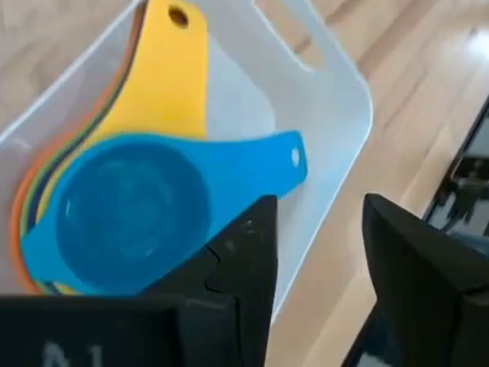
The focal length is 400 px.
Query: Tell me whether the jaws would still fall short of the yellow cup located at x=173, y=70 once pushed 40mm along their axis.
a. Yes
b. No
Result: a.
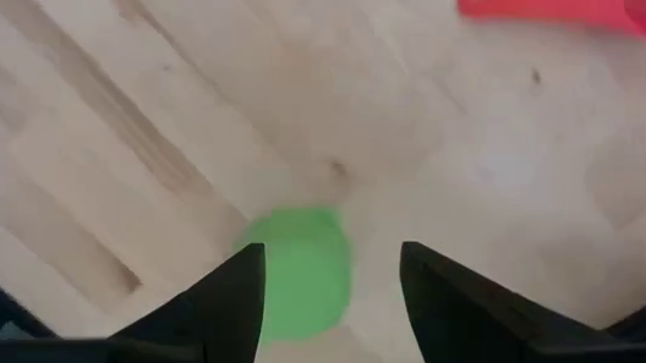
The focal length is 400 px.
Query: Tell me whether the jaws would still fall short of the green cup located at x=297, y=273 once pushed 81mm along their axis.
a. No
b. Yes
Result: b.
